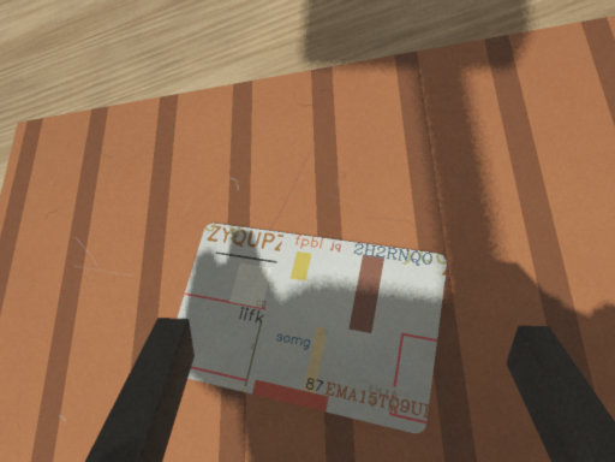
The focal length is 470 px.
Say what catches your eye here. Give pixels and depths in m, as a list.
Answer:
- card (317,323): 0.150 m

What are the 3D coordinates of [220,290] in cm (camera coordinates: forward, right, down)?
(16.2, -3.0, 2.1)

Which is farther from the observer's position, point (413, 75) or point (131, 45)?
point (131, 45)

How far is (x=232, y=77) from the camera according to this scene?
197mm

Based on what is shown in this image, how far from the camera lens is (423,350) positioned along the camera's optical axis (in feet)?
0.460

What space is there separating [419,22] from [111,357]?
0.561 ft

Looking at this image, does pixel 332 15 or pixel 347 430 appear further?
pixel 332 15

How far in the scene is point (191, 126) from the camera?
0.192m

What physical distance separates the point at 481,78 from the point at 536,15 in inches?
1.35

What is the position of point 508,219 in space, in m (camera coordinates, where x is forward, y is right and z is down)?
(0.150, 0.064, -0.004)

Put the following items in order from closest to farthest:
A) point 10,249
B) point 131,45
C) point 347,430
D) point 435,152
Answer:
point 347,430 → point 435,152 → point 10,249 → point 131,45

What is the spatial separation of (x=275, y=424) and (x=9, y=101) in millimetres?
196

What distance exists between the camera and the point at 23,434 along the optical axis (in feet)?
0.525

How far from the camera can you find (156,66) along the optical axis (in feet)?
0.687

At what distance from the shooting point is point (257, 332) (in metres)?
0.154

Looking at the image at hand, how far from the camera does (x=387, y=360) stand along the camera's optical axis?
0.142 m

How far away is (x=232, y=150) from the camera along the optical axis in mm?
183

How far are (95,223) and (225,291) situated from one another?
0.065 m
